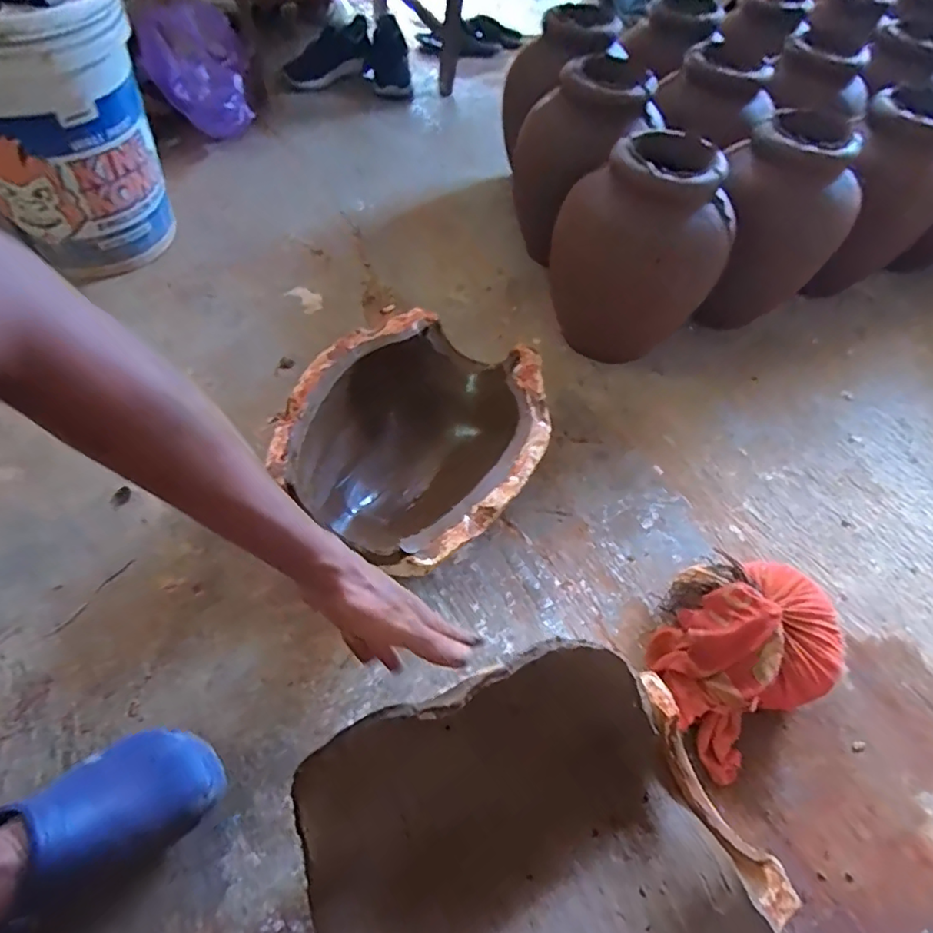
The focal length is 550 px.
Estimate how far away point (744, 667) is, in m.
0.570
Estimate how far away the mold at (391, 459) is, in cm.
72.7
